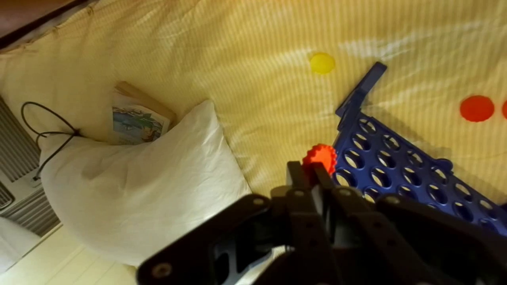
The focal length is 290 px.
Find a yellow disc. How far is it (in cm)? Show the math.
Location: (323, 60)
Opposite edges: (310, 63), (335, 63)
Size in the image = 335 − 310 = 25 px
Actual size ≈ 3.2 cm
Distance = focal length × actual size ÷ size in the image = 290 × 3.2 ÷ 25 = 37.1 cm
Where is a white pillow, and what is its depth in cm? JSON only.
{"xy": [132, 194], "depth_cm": 49.5}
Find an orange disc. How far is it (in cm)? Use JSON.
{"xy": [477, 106], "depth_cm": 33.8}
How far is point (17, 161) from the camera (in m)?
0.97
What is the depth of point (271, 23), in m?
0.38
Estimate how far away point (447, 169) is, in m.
0.35
